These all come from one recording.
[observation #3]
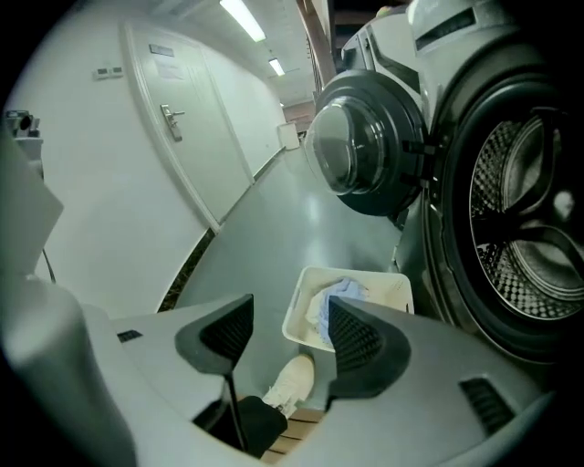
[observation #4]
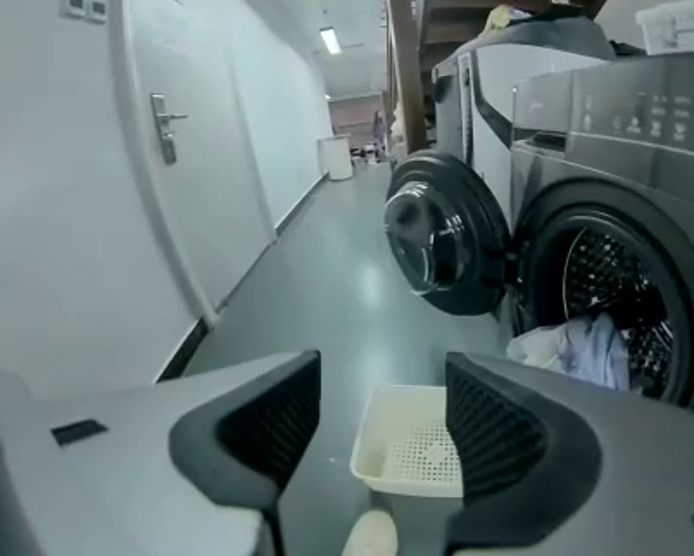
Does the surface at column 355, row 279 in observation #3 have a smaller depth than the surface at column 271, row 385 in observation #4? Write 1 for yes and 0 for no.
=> 0
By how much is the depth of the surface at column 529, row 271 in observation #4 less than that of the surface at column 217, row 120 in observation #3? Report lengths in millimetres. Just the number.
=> 732
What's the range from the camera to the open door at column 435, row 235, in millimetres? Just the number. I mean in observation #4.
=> 566
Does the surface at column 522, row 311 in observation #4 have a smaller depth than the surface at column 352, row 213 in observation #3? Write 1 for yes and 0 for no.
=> 1
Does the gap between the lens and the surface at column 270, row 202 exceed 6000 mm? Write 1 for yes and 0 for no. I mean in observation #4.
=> 0
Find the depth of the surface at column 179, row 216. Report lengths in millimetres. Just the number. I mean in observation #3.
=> 816
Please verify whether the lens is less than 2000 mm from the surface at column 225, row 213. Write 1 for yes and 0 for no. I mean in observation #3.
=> 1
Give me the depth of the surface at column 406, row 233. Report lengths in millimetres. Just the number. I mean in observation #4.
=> 659
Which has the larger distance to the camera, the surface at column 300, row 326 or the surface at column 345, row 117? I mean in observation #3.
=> surface at column 300, row 326
